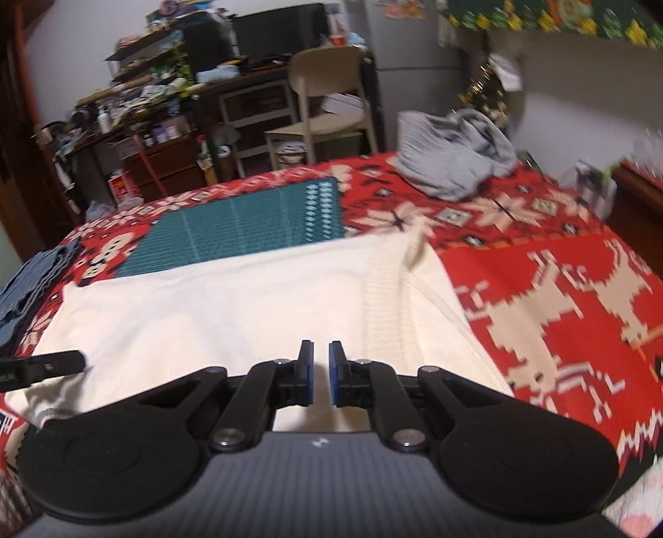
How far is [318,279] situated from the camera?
23.4 cm

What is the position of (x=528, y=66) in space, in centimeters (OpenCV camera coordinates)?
(90.2, -89.0, 85.7)

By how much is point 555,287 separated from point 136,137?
207.0 cm

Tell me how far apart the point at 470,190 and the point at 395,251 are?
0.159 metres

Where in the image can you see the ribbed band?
(383, 306)

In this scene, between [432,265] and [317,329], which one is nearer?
[317,329]

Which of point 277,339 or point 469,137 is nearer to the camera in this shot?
point 277,339

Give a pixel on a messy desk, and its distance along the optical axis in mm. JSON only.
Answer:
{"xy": [174, 104], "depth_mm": 1445}

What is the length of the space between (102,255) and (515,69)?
1556 mm

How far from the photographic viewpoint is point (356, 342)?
0.598ft

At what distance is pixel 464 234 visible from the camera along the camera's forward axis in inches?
10.75

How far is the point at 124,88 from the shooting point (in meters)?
1.487

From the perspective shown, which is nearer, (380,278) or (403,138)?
(380,278)

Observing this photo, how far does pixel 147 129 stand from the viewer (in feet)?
5.133

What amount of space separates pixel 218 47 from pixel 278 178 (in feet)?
4.692

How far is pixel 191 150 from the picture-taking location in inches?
65.04

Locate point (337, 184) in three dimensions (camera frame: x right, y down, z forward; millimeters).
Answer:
(27, -125, 420)

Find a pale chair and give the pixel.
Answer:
[327, 95]

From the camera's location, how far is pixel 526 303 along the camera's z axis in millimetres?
189

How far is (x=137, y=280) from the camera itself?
11.46 inches
